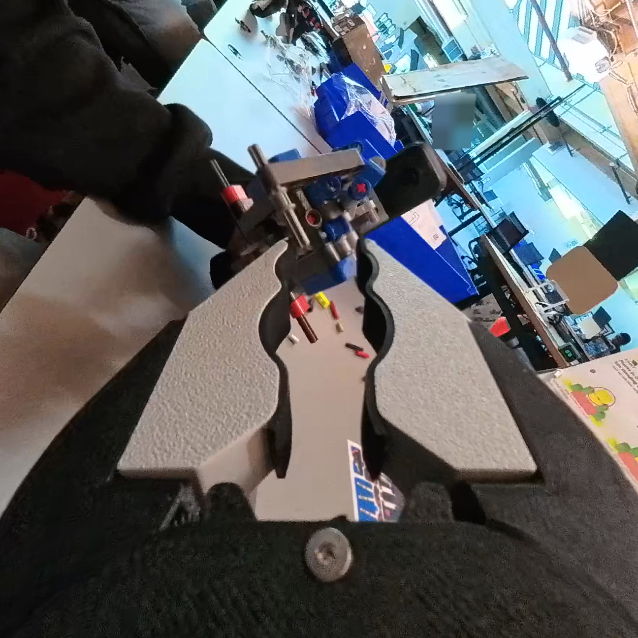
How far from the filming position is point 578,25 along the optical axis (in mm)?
4451

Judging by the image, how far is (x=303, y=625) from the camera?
0.157 feet

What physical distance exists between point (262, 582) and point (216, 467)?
0.021 metres

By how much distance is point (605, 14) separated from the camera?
426.0 cm

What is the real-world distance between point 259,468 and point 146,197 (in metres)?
0.275

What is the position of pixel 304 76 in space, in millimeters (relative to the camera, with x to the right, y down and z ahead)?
(-39, -673, 1020)

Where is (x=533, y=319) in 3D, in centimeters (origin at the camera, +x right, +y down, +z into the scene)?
(105.3, -1.8, 193.7)

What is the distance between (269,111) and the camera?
686 millimetres

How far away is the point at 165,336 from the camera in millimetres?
90

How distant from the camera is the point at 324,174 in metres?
0.147

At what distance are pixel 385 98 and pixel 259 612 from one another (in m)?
1.610

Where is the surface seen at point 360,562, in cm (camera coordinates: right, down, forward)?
(0.5, 2.9, 5.3)

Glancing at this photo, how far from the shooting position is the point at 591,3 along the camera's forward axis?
4.215 m

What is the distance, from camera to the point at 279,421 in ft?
0.250

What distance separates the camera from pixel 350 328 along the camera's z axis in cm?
49.4
